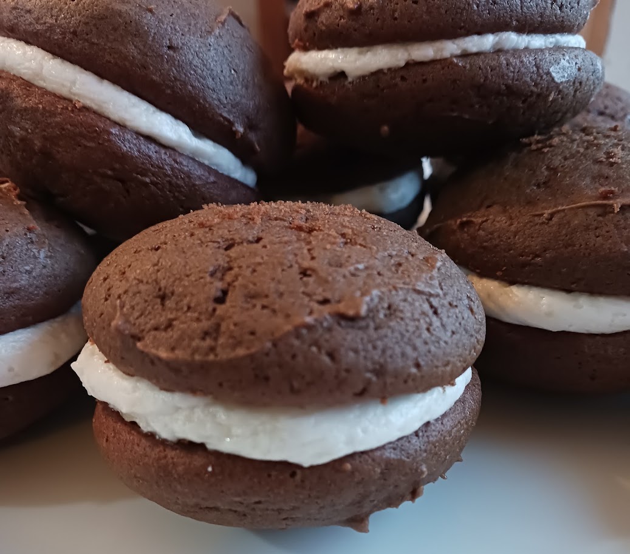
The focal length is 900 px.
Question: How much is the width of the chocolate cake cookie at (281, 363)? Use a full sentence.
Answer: To fit around the chocolate cake cookie at (281, 363), the fingers should spread 2.9 inches.

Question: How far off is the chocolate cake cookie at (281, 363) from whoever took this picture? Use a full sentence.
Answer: Measured from the camera, the chocolate cake cookie at (281, 363) is 6.2 inches away.

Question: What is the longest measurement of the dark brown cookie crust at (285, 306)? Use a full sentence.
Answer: In the real world, the longest dimension of the dark brown cookie crust at (285, 306) is about 2.9 inches.

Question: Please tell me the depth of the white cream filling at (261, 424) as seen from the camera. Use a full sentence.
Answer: The distance between the lens and the white cream filling at (261, 424) is 6.4 inches.

